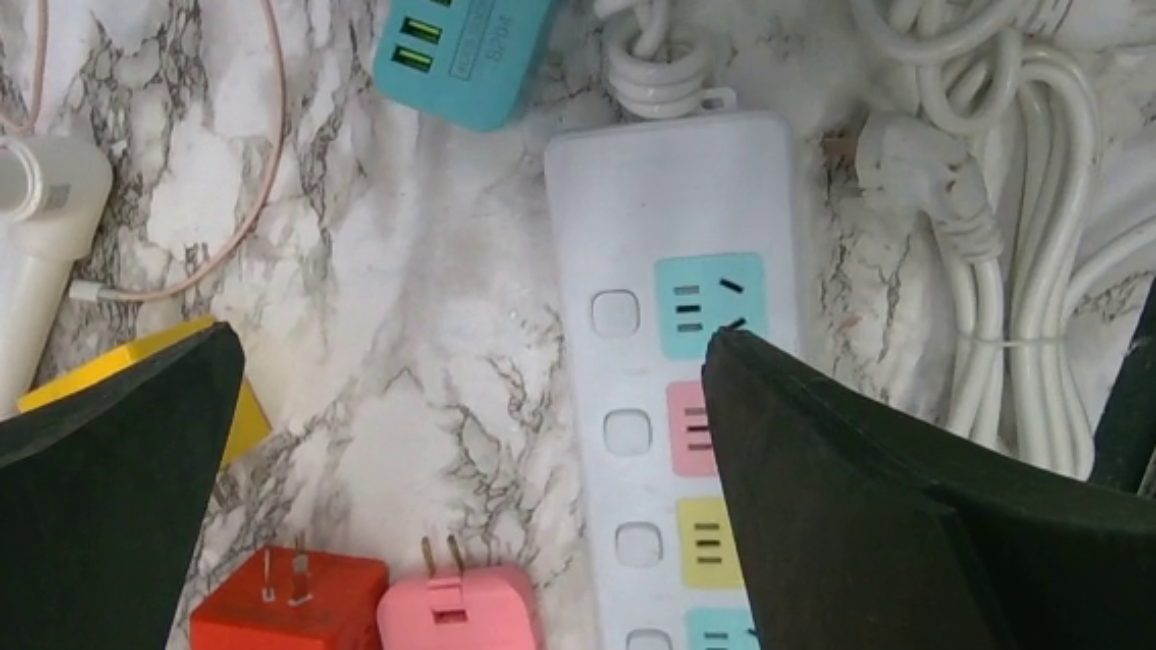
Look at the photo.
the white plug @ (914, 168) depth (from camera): 25 cm
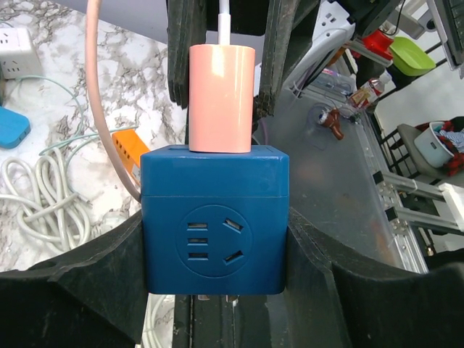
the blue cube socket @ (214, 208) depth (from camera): 11 cm
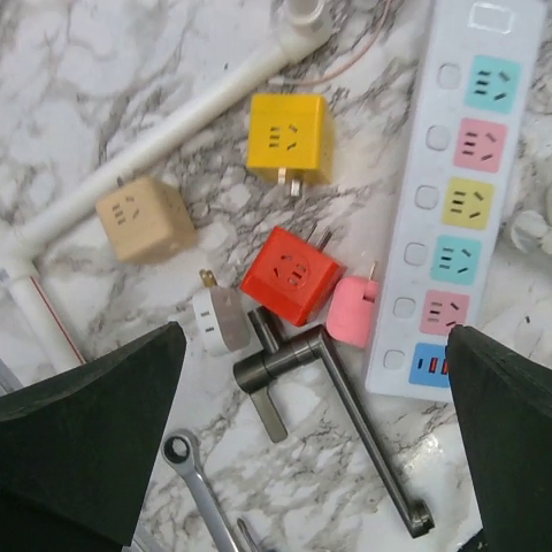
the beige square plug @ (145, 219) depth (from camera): 37 cm
